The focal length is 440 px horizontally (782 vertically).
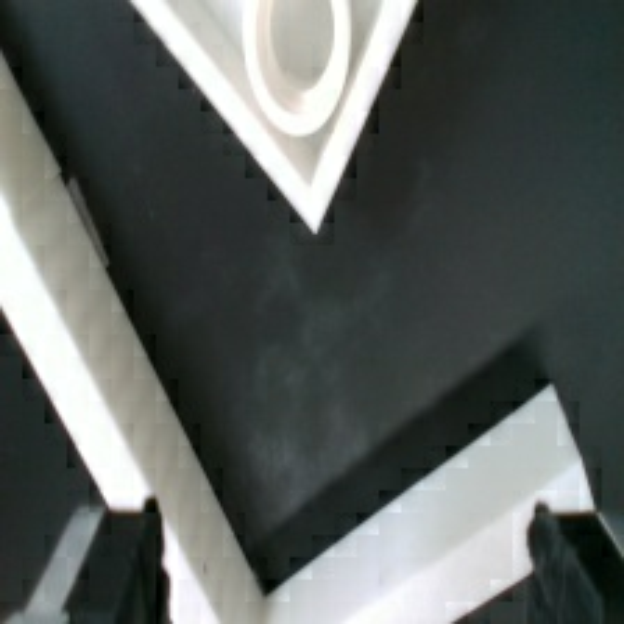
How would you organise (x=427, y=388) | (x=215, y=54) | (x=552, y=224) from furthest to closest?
(x=427, y=388), (x=552, y=224), (x=215, y=54)

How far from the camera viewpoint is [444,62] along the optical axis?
0.159 metres

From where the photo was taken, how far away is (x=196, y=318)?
0.194m

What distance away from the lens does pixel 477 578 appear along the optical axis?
17.6 centimetres

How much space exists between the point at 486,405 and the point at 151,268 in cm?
14.8

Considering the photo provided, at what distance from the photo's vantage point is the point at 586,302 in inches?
6.90

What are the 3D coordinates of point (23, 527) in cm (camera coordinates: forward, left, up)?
(23.7, 15.7, -6.7)

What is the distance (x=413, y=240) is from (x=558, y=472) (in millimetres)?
71

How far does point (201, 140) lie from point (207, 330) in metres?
0.048

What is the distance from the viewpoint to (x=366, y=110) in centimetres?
13.5

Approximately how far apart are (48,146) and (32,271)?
0.117ft

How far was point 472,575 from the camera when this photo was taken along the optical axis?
17.6 cm

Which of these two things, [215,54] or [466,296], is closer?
[215,54]

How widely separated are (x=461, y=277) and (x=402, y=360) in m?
0.031

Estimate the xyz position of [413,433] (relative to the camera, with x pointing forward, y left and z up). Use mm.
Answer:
(198, -44, -32)

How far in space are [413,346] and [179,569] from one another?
0.115 metres

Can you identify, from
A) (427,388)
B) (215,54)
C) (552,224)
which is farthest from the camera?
(427,388)

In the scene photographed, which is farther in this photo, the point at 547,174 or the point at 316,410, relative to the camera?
the point at 316,410

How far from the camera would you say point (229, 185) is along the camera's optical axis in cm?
17.8

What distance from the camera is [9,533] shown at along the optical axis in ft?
0.783

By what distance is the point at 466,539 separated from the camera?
17.3 cm

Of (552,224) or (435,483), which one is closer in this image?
(552,224)

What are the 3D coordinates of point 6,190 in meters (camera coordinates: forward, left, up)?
(0.159, 0.112, 0.024)
